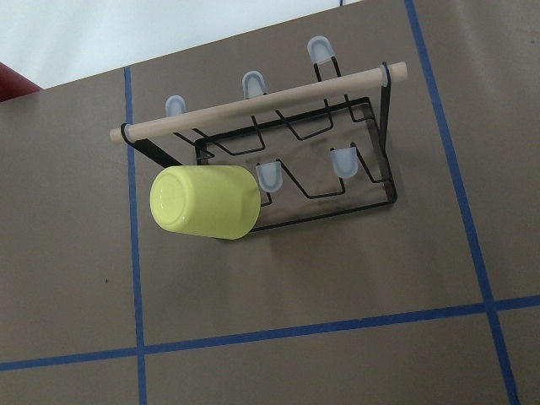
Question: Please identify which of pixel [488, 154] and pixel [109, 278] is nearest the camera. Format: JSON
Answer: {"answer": "pixel [488, 154]"}

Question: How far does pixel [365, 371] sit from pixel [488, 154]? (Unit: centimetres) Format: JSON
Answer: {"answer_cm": 27.5}

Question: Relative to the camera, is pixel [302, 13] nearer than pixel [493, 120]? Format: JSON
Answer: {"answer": false}

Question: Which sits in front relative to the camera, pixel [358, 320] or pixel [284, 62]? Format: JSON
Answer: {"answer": "pixel [358, 320]"}

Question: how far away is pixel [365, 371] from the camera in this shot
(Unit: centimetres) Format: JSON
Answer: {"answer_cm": 42.1}

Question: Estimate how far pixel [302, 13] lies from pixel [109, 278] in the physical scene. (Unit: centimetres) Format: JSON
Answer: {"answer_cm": 51.1}

